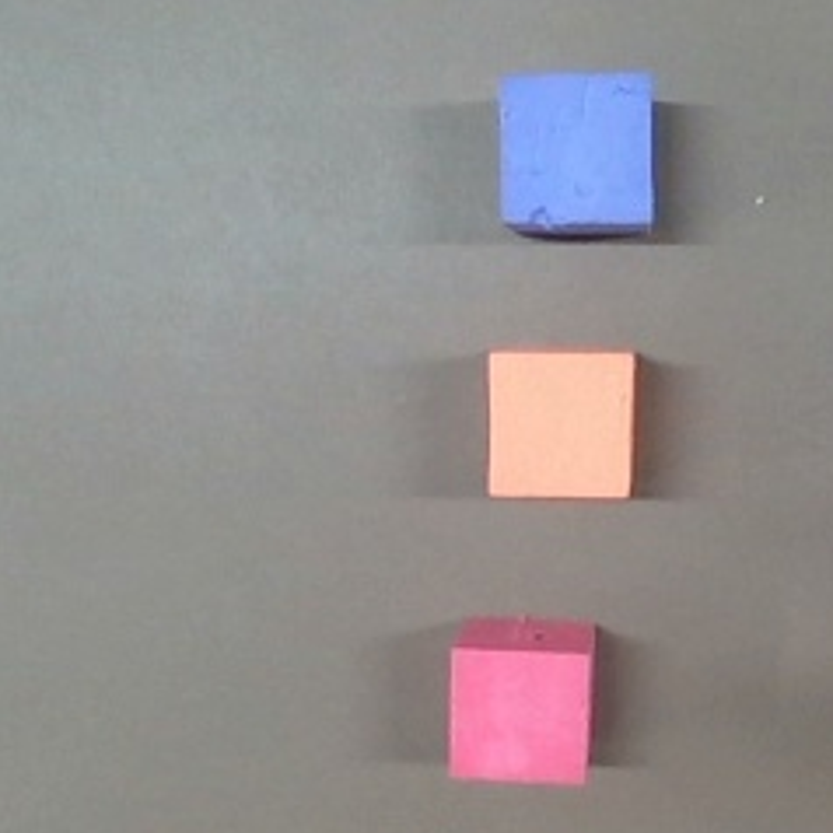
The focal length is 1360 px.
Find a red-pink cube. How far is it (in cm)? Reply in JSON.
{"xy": [523, 705], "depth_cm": 59.1}
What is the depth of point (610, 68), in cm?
59.9
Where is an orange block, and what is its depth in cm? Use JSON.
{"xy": [561, 425], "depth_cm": 56.6}
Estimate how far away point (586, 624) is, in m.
0.643
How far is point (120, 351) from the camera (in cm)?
62.5
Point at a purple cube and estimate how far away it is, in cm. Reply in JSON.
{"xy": [575, 155], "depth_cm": 54.9}
